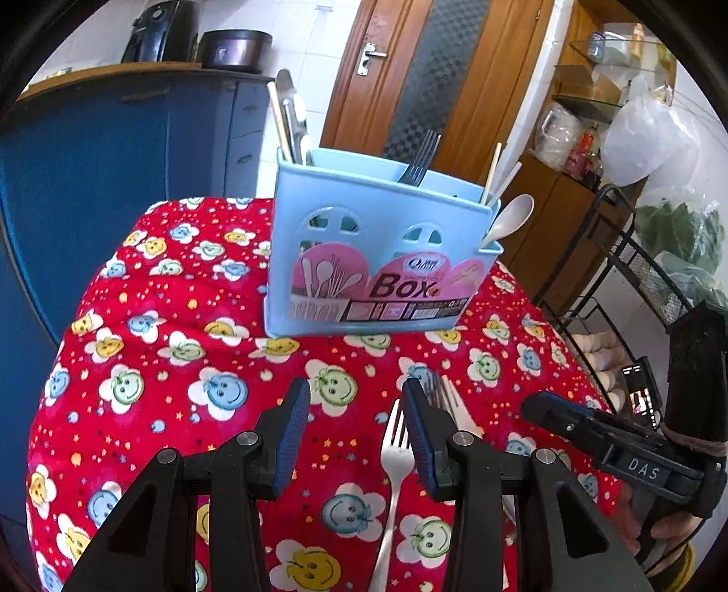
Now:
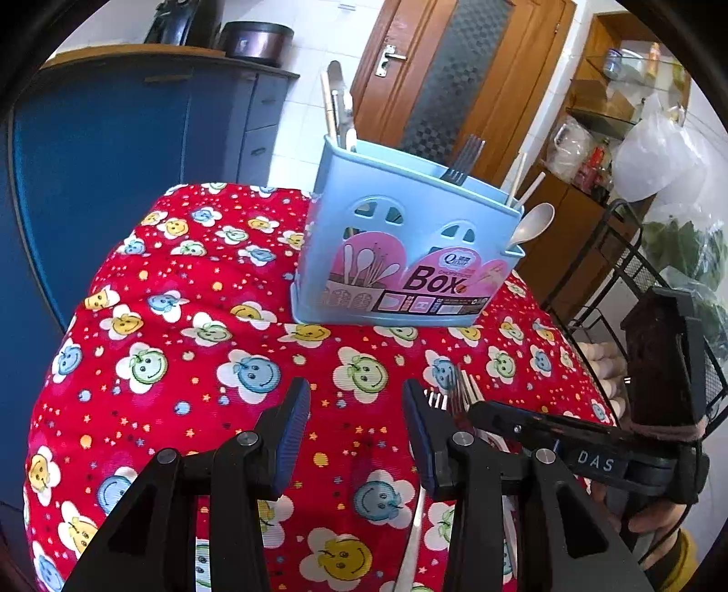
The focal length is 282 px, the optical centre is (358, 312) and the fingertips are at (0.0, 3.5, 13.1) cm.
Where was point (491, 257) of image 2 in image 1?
[463, 257]
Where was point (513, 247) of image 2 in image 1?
[489, 245]
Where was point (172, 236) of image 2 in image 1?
[151, 255]
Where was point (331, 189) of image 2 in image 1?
[282, 205]
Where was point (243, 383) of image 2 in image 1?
[212, 400]
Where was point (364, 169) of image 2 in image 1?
[312, 181]
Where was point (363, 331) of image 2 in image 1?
[333, 342]
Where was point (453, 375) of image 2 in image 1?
[431, 382]
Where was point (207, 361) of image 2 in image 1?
[180, 381]
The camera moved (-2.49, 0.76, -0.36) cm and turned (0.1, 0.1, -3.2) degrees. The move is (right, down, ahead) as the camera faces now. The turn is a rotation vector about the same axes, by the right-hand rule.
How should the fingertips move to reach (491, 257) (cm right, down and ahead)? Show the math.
Match in image 1: (463, 257)
Lens distortion: too large to triangulate
Depth ~ 20.6 cm
Right of the camera ~ 10.7 cm
Down from the camera ~ -4.4 cm
Offset = (right, down, depth) - fingertips = (10.7, -4.4, 20.6) - (0.0, 3.5, 13.1) = (10.7, -7.9, 7.5) cm
Between the fingers? no
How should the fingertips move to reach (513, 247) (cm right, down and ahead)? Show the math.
Match in image 1: (489, 245)
Lens distortion: too large to triangulate
Depth ~ 23.6 cm
Right of the camera ~ 14.8 cm
Down from the camera ~ -6.1 cm
Offset = (right, down, depth) - fingertips = (14.8, -6.1, 23.6) - (0.0, 3.5, 13.1) = (14.8, -9.6, 10.5) cm
Between the fingers? no
